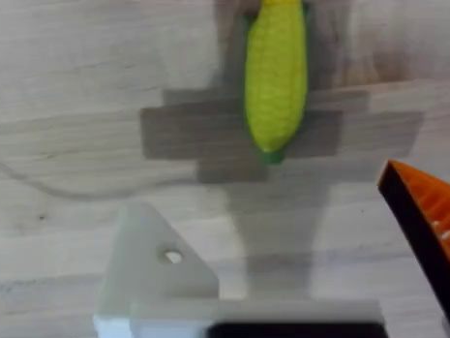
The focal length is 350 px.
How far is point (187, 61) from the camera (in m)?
0.204
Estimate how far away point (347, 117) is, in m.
0.222
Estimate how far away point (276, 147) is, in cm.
19.9
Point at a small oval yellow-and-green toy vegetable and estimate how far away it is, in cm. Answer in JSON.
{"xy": [276, 77], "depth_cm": 18.3}
